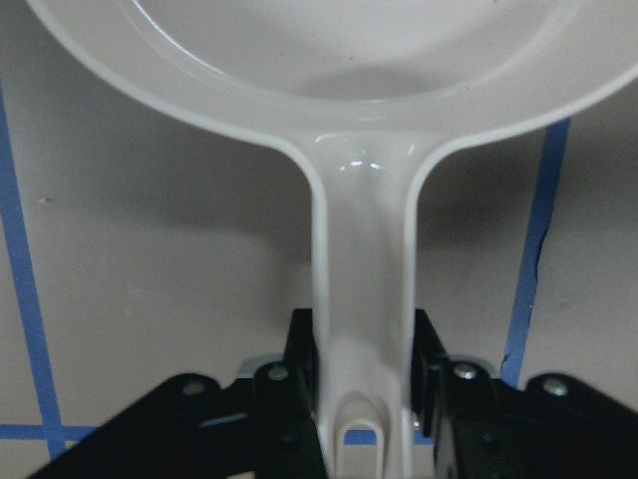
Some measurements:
distance from camera to point [78, 175] (cm):
20
point [43, 248] range from camera (cm):
21
nearest to cam (point [89, 59]|point [242, 169]):
point [89, 59]
depth reading for point [139, 53] (cm):
16
point [239, 435] camera depth (cm):
10
range to point [88, 339] (cm):
22
